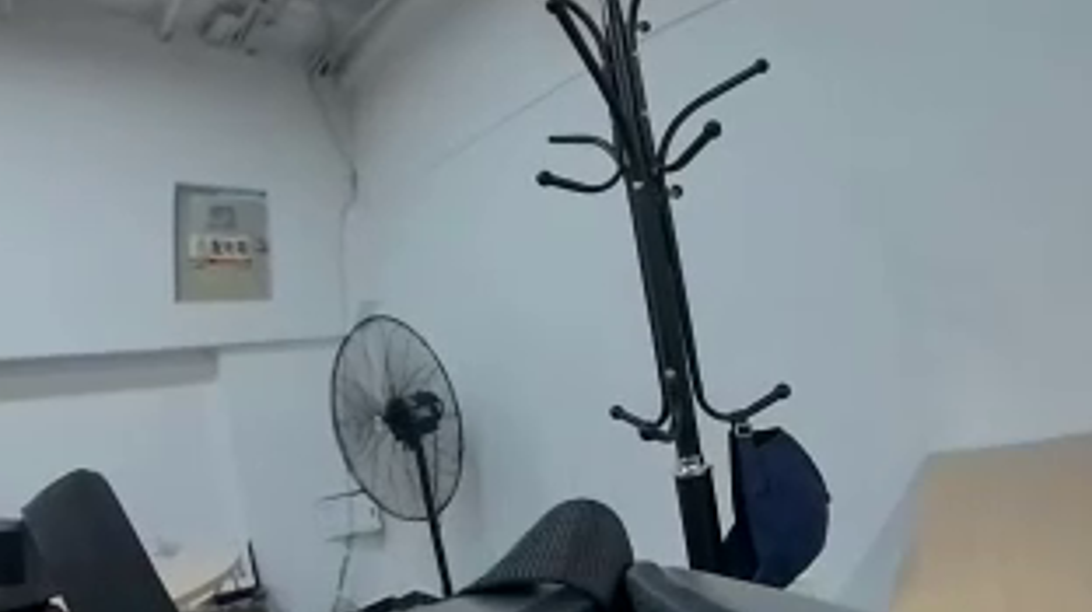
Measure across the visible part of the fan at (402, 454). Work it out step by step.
Actual size: about 49.9 cm
Edges: (341, 454), (460, 454)
Size in pixels = 460 - 341 = 119 px
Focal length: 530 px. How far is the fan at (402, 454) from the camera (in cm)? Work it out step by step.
Depth = focal length * actual size / size in pixels = 530 * 49.9 / 119 = 222.2 cm
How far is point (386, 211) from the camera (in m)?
2.767
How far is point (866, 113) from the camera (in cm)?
135.6
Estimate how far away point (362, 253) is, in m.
2.921
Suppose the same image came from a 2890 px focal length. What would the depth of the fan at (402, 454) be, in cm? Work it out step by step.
Depth = focal length * actual size / size in pixels = 2890 * 49.9 / 119 = 1211.9 cm
